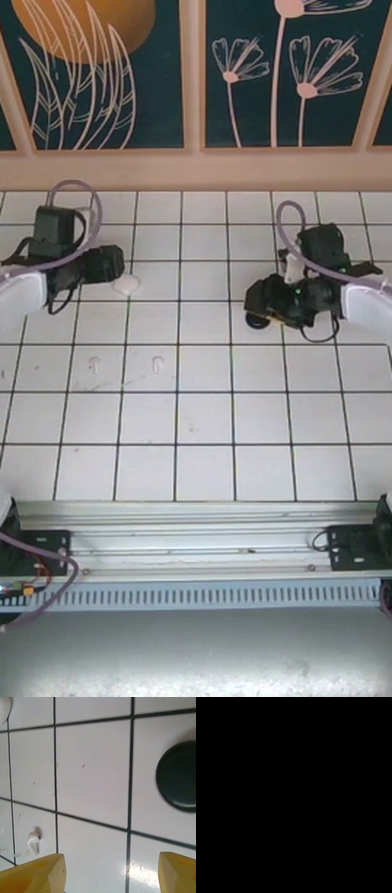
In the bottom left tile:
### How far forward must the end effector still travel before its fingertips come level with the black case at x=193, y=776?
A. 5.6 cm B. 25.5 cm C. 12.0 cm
A. 5.6 cm

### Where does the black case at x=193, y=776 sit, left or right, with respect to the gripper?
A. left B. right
B. right

